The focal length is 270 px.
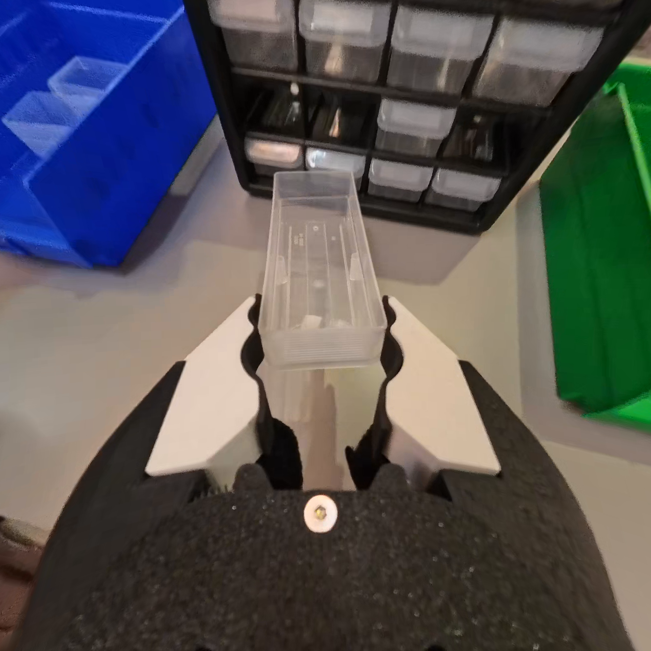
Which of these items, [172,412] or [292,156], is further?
[292,156]

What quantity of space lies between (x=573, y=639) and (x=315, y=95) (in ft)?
1.148

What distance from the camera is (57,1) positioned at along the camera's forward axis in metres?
0.309

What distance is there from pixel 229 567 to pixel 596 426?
29.4 cm

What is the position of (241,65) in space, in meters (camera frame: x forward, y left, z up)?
(0.206, 0.063, 0.196)

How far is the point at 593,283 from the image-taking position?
0.209m

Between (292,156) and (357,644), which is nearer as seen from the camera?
(357,644)

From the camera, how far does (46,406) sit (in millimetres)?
219

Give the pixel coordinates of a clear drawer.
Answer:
[319, 268]

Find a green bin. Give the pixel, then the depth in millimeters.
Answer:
[598, 264], 207 millimeters

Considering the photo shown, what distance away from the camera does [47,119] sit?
0.319 meters

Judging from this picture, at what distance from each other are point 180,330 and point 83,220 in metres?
0.113

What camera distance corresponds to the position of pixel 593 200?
8.93 inches

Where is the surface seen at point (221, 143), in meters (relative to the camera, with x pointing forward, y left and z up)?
(0.342, 0.130, 0.228)

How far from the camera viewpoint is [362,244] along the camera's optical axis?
160 millimetres

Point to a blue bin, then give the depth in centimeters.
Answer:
(116, 183), 24.1 centimeters

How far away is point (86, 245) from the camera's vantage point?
0.228 m

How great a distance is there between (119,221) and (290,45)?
0.670 feet

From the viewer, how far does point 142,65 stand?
0.234 m

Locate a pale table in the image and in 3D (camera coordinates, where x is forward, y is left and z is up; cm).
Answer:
(87, 352), at (23.6, 20.5, -2.3)

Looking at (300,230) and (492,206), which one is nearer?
(300,230)
